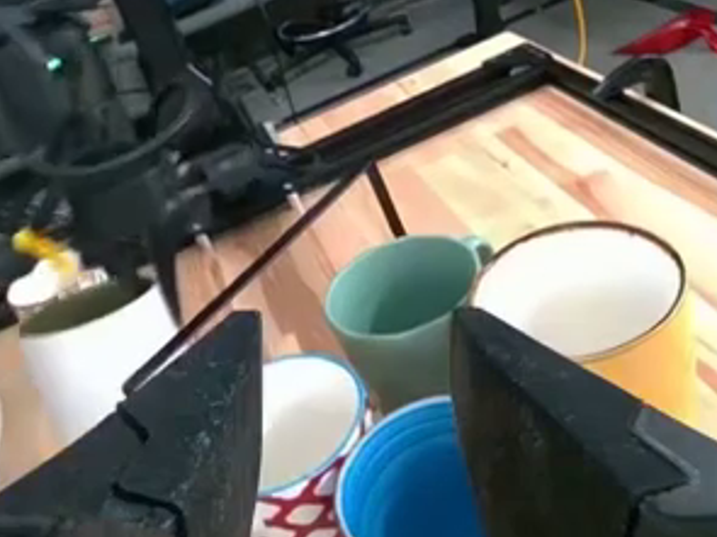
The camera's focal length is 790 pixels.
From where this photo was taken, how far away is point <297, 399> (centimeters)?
Roughly 39.4 cm.

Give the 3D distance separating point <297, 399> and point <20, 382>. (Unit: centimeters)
Roughly 44.6 cm.

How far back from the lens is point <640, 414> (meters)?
Around 0.076 m.

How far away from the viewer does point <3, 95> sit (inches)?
About 15.0 in from the camera.

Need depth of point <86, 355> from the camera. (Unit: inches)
Maybe 18.7 in.

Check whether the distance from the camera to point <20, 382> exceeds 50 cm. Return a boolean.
True

